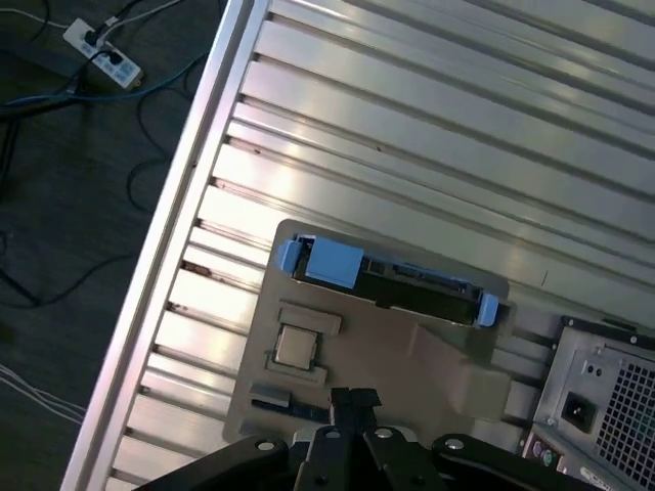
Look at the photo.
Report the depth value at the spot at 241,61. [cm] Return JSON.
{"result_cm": 36.5}
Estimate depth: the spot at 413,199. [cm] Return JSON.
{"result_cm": 37.2}
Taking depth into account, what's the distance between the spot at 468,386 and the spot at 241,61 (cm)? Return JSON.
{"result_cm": 32.4}
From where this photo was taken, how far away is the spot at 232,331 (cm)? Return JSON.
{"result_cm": 36.8}
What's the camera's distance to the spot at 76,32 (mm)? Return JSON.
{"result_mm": 1150}
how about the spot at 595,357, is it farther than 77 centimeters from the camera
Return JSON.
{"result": false}
